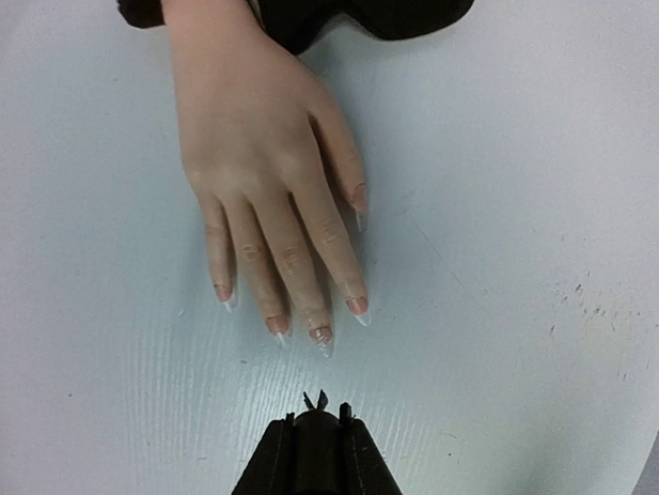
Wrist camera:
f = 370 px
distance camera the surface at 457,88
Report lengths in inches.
8.1
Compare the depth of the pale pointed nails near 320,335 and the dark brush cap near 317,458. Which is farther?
pale pointed nails
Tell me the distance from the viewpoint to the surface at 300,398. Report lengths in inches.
7.7
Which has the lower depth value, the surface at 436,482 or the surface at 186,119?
surface at 186,119
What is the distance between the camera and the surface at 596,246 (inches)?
8.2
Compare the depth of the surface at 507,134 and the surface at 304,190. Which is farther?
surface at 507,134
